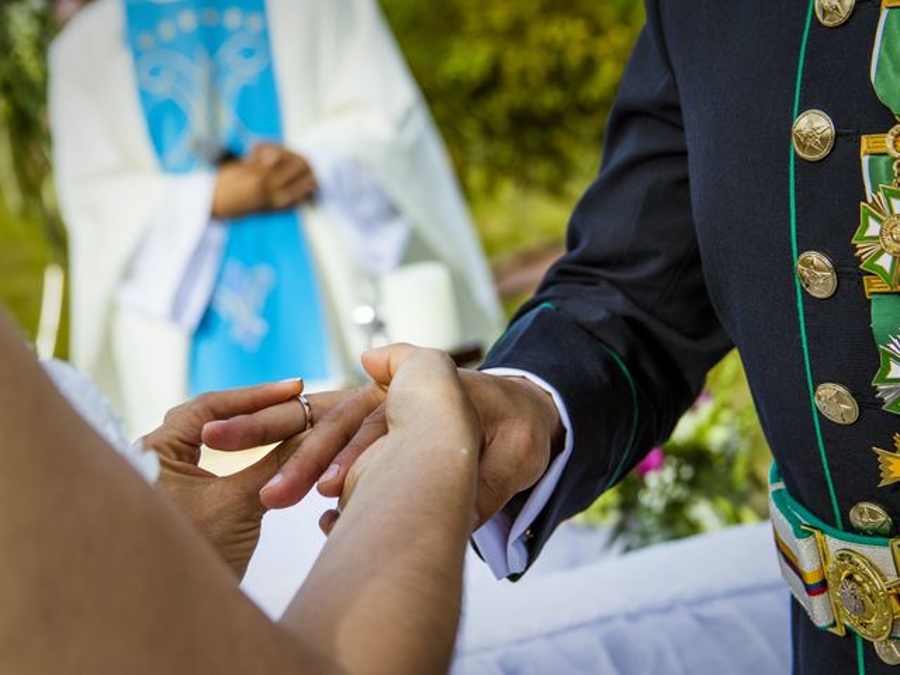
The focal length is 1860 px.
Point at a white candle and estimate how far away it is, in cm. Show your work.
Location: (421, 305)
Edges: (398, 267), (445, 349)
Size in the image = √((445 - 398)² + (349 - 267)²) = 95 px
Physical size ≈ 13.0 cm
Depth = focal length · physical size / size in the image = 1860 · 13.0 / 95 = 254.5 cm
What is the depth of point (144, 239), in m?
3.01
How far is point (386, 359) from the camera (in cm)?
127.4
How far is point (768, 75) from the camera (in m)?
1.23
